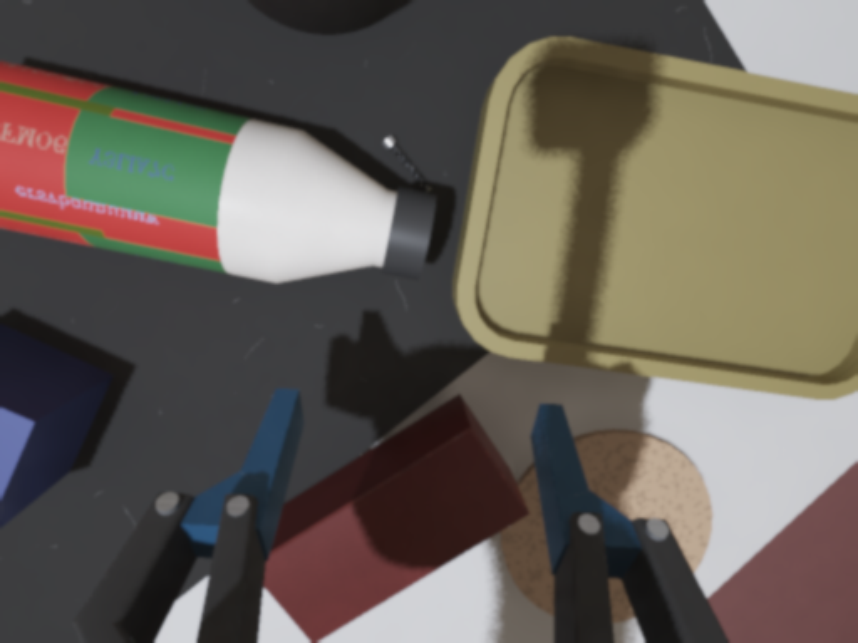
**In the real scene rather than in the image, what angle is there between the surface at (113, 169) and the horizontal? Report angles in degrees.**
roughly 3°

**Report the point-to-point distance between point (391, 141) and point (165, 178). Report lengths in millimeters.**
roughly 81 millimeters

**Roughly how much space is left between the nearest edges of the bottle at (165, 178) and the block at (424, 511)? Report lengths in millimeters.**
roughly 55 millimeters

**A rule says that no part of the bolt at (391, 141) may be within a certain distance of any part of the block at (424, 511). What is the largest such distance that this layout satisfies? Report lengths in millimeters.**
roughly 83 millimeters

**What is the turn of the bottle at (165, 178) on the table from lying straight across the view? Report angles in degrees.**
roughly 12°

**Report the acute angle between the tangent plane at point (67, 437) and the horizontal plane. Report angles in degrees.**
roughly 90°

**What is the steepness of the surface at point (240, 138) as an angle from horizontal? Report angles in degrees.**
roughly 46°

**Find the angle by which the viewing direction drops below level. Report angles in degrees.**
roughly 77°

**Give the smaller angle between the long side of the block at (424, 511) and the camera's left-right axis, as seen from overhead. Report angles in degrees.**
roughly 33°

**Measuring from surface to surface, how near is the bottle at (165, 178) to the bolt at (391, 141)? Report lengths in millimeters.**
roughly 12 millimeters

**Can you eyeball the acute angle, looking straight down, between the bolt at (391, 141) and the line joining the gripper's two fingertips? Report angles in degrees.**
roughly 46°

